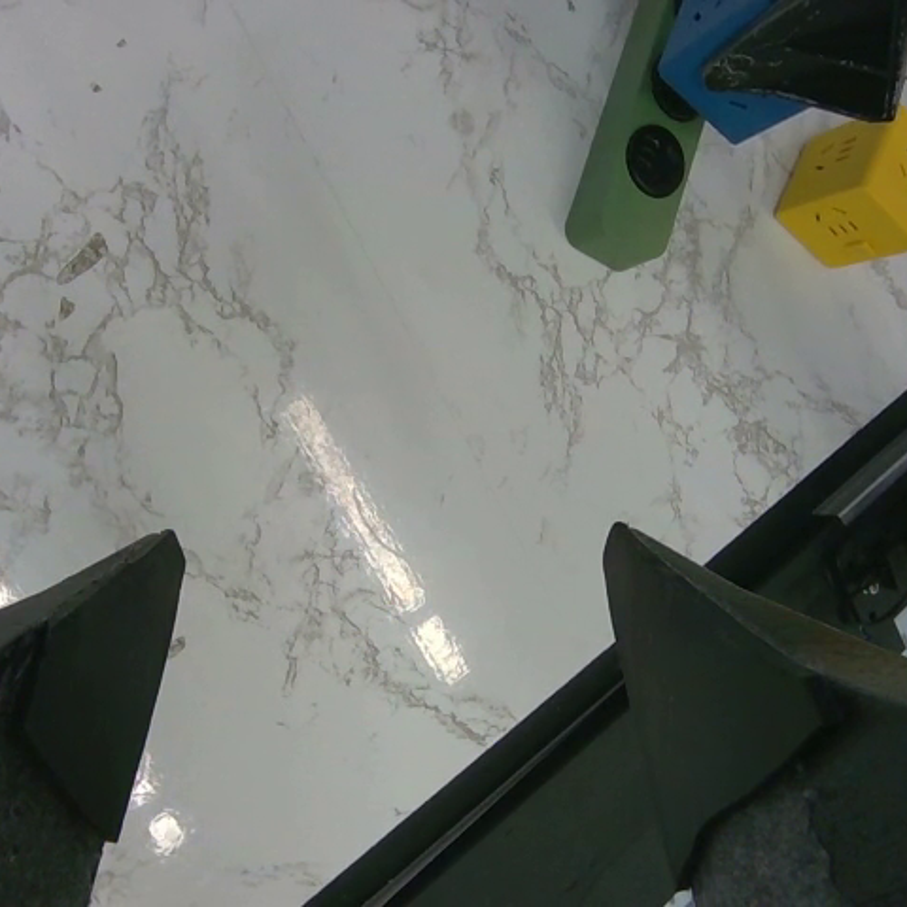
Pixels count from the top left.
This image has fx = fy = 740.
A vertical line sweeps across the photo from left to right. Which does it reach last, the cube located at <864, 193> or the green power strip? -> The cube
Which way would a fan aimed from the green power strip at the cube located at <864, 193> push the air, left or right as seen by the camera? -> Right
